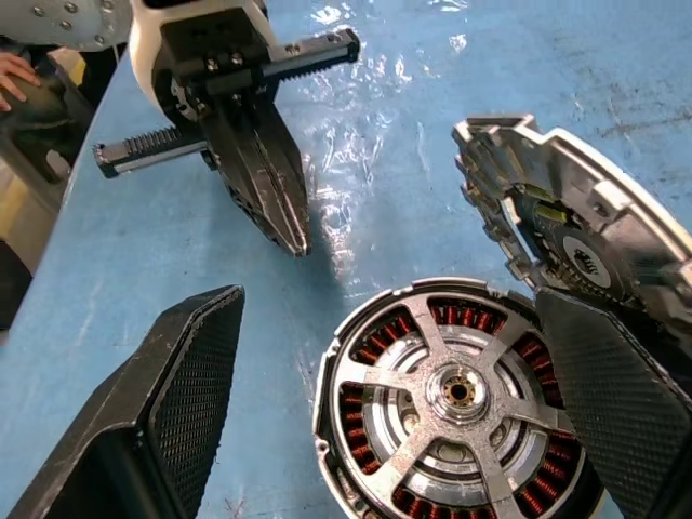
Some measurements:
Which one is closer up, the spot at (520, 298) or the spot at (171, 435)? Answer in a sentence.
I'd say the spot at (171, 435).
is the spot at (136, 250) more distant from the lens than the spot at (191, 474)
yep
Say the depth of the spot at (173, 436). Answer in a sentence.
I'd say 0.06 metres.
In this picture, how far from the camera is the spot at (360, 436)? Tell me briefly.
Around 0.13 metres.
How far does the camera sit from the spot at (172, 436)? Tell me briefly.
0.06 metres from the camera.
